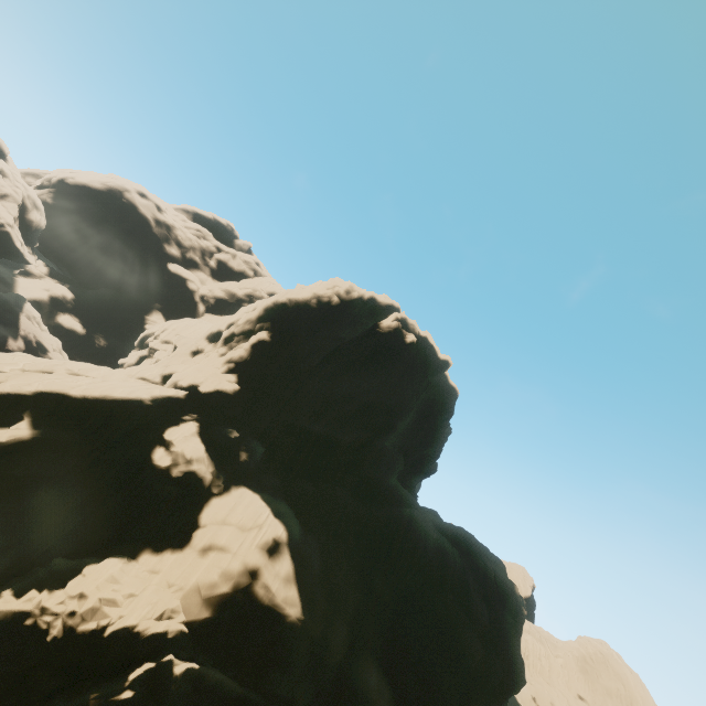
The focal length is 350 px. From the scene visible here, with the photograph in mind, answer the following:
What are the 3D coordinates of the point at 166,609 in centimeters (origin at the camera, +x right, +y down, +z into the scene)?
(-1058, 1451, 1997)

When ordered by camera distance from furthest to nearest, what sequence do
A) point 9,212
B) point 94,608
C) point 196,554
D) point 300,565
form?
point 9,212 > point 300,565 > point 196,554 > point 94,608

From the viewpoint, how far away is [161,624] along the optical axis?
19.3m

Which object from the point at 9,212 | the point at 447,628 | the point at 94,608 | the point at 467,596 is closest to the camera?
the point at 94,608

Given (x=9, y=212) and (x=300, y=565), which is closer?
(x=300, y=565)

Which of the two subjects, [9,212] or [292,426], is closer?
[292,426]

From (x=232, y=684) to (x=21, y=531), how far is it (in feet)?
49.7

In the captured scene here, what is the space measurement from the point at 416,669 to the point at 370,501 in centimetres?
1417

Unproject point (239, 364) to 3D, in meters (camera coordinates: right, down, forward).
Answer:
(-10.84, 1.11, 33.84)

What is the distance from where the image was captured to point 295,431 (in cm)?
3719

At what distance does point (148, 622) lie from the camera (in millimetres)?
19047

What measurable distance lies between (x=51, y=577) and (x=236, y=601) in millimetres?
10238

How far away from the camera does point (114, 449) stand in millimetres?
24734

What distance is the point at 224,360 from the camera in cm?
3412

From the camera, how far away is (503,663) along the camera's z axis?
32.7 m

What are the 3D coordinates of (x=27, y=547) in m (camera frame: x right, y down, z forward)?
(-18.79, 11.22, 20.34)

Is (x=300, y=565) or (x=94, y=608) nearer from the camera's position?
(x=94, y=608)

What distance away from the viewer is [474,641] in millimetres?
32000

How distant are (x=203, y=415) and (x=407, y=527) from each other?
78.7 feet

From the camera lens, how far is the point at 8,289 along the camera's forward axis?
76812 mm

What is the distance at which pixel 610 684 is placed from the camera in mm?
67938

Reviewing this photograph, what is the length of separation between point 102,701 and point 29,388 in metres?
18.0

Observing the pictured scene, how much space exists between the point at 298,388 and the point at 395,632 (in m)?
24.1
